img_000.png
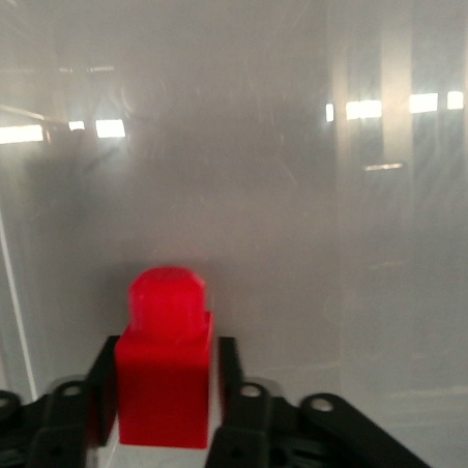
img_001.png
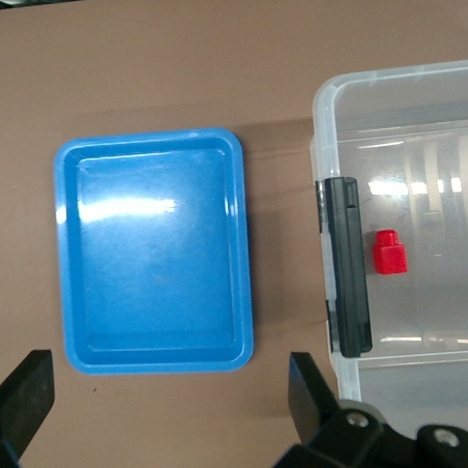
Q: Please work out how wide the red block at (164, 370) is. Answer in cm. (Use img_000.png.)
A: ~3.3 cm.
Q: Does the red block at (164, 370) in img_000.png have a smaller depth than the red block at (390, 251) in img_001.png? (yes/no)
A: Yes.
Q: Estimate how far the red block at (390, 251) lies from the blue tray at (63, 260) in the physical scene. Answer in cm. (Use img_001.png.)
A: ~44.4 cm.
